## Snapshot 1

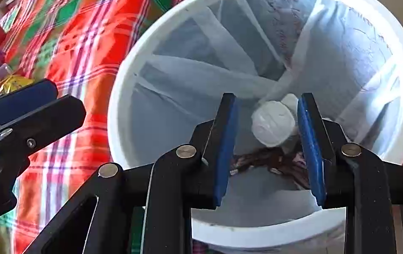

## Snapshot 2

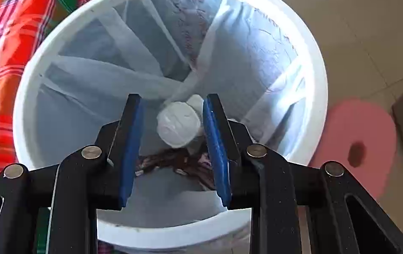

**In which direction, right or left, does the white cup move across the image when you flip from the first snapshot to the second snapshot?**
left

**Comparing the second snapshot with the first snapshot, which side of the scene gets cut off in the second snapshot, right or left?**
left

